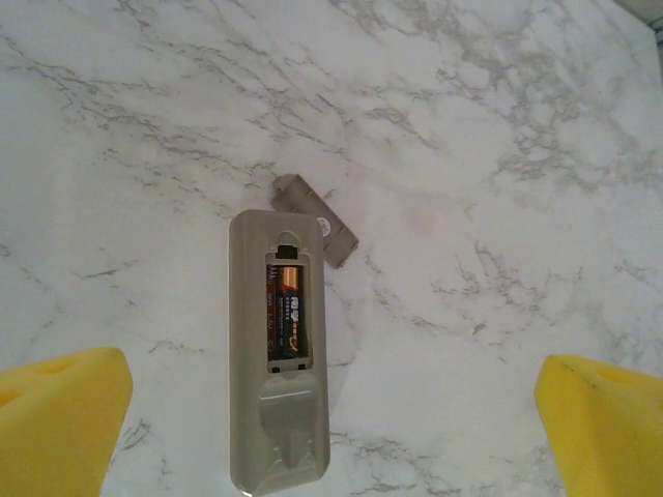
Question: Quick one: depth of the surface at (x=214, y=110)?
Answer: 8.4 inches

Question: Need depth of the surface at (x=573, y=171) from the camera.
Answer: 15.5 inches

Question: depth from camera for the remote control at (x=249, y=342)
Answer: 7.2 inches

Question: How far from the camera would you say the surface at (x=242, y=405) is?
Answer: 7.0 inches

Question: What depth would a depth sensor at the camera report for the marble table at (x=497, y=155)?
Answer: 13.2 inches

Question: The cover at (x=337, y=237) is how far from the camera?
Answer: 9.4 inches

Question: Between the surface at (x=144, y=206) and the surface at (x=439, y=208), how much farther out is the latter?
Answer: 4.0 inches

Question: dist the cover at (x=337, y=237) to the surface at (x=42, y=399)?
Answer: 7.1 inches

